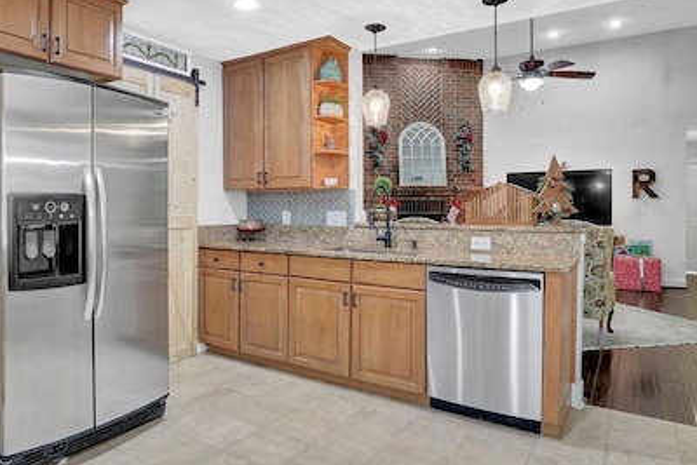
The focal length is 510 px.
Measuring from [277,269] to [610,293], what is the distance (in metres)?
2.98

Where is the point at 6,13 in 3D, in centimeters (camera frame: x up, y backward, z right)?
(111, -230, -173)

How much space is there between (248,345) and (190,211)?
1177 millimetres

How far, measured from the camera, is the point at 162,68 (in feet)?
12.1

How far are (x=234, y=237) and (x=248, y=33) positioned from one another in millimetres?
1767

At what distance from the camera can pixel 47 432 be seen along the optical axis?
88.0 inches

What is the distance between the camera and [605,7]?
633cm

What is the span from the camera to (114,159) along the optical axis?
2.47m

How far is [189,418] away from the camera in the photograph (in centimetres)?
290

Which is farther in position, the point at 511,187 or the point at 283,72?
the point at 511,187

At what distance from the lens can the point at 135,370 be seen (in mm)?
2643

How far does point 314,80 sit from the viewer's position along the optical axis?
3927mm

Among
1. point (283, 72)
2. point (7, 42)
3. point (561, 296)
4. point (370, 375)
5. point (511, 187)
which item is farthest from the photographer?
point (511, 187)

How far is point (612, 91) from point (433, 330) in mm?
6760

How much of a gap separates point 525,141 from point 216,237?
633 cm

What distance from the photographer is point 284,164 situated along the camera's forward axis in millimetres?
4036

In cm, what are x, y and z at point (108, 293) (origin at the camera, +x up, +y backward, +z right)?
(-31, -247, -124)

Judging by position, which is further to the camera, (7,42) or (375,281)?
(375,281)

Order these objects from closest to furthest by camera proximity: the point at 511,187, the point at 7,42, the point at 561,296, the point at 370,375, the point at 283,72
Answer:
the point at 7,42
the point at 561,296
the point at 370,375
the point at 283,72
the point at 511,187

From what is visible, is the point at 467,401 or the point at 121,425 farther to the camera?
the point at 467,401

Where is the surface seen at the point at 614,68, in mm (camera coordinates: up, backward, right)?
(2500, -8198, 3947)

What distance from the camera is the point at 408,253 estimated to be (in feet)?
12.1

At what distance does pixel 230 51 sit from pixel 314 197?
55.3 inches
